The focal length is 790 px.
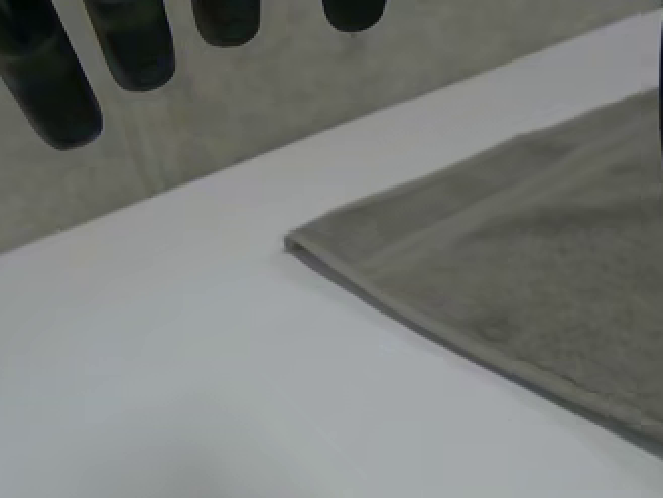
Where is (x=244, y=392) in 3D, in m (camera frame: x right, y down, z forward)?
(-0.041, 0.069, 0.377)

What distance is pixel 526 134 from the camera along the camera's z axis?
1.946 feet

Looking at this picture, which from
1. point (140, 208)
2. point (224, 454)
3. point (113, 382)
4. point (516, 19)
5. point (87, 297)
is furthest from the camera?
point (516, 19)

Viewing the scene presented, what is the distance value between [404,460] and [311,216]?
277mm

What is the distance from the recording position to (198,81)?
2.257ft

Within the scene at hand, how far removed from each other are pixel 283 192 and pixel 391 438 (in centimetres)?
33.0

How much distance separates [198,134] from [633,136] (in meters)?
0.357

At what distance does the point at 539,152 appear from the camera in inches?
21.85

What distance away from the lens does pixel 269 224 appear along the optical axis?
56.5 cm

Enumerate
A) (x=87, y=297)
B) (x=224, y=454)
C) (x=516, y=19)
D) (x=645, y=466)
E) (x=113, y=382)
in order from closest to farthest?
1. (x=645, y=466)
2. (x=224, y=454)
3. (x=113, y=382)
4. (x=87, y=297)
5. (x=516, y=19)

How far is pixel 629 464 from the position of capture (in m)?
0.274

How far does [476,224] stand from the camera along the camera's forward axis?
1.551 feet

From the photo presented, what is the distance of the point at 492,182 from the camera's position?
20.68 inches

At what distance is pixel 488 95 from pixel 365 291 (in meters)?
0.374

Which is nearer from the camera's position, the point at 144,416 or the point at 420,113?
the point at 144,416

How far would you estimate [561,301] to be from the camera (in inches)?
14.84

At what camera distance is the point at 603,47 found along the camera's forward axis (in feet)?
2.676

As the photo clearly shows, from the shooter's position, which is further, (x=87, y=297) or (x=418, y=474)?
(x=87, y=297)

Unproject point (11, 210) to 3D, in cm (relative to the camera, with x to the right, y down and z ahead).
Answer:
(-24.8, -2.8, 63.8)

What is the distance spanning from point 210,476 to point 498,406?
0.124m

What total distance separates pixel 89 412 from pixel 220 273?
0.463 feet

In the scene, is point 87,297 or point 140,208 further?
point 140,208

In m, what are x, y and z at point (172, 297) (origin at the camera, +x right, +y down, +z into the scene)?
(-0.097, 0.031, 0.494)
